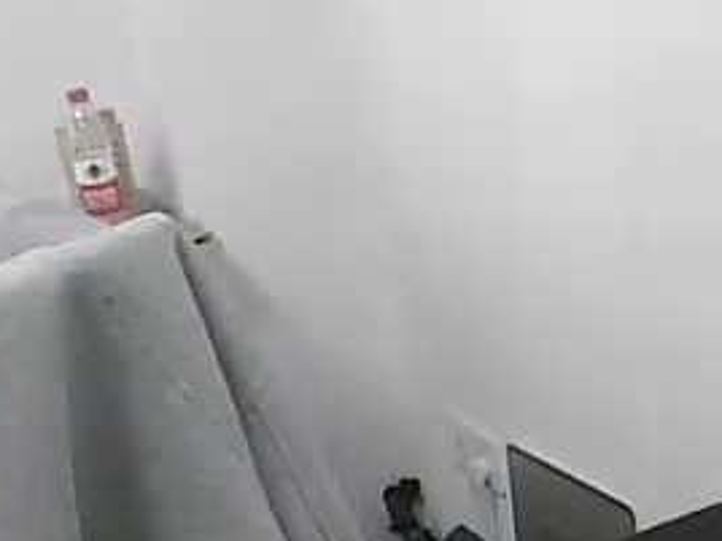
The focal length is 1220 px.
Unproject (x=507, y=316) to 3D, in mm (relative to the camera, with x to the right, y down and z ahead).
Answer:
(206, 65, 1718)

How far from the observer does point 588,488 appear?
1.558 metres

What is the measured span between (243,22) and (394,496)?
0.771 metres

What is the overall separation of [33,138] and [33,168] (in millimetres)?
45

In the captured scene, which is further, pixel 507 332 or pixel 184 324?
pixel 507 332

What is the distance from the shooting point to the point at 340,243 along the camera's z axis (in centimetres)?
186.1

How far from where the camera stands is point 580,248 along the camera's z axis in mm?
1481

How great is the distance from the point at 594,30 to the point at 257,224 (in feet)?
2.179

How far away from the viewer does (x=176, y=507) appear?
0.771 metres

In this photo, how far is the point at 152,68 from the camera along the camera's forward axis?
1.810m

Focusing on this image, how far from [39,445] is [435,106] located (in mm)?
1216

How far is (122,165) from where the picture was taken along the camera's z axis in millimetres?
1952

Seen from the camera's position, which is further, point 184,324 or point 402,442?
point 402,442

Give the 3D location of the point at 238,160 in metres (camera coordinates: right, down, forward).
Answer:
(-0.182, -0.163, 1.826)

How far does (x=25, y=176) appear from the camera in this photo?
189.2 centimetres

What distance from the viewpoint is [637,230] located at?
135.1cm

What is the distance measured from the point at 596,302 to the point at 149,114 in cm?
74.1

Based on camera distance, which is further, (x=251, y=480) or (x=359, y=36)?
(x=359, y=36)

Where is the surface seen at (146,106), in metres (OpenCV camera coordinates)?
(-0.315, -0.241, 1.820)

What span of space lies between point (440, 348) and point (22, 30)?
79.3 centimetres

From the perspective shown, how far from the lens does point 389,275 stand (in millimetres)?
1880
